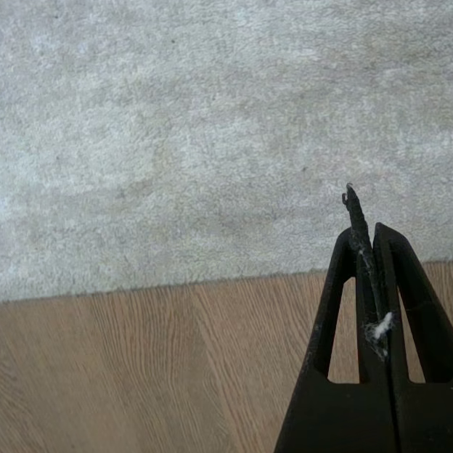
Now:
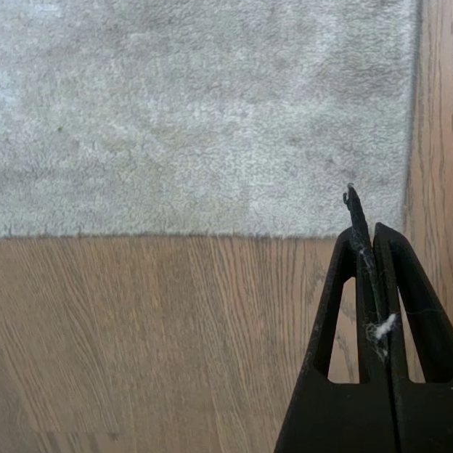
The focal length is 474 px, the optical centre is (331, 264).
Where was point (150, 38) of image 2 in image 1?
[406, 72]
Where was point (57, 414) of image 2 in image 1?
[266, 446]
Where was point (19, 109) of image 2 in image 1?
[266, 154]
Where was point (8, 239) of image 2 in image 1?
[236, 281]
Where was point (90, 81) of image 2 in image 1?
[340, 120]
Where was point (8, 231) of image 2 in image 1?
[239, 273]
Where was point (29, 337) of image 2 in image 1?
[246, 373]
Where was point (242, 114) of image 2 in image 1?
out of view
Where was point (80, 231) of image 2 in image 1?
[313, 267]
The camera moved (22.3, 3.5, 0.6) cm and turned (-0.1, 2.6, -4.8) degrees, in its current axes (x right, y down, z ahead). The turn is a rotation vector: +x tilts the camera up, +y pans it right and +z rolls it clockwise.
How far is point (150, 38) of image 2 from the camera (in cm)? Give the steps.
Match in image 1: (406, 72)
Lens distortion: small
With the camera's turn undone = (406, 72) rotated by (0.1, -2.6, 4.8) degrees = (400, 78)
Parallax in x = 400 - 150 = 250 px
Pixels from centre = 400 - 331 = 69 px
Depth = (focal length · move right - pixels from centre · move ahead) / parallax = (474 · 22.3 - 69 · 0.6) / 250 = (10570.2 - 41.4) / 250 = 10528.8 / 250 = 42.1 cm
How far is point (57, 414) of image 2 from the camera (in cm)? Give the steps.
Match in image 1: (266, 446)
Lens distortion: small
With the camera's turn undone = (266, 446) rotated by (0.1, -2.6, 4.8) degrees = (229, 439)
Parallax in x = 229 - 57 = 172 px
Pixels from centre = 229 - 331 = -102 px
Depth = (focal length · move right - pixels from centre · move ahead) / parallax = (474 · 22.3 - (-102) · 0.6) / 172 = (10570.2 - (-61.2)) / 172 = 10631.4 / 172 = 61.8 cm
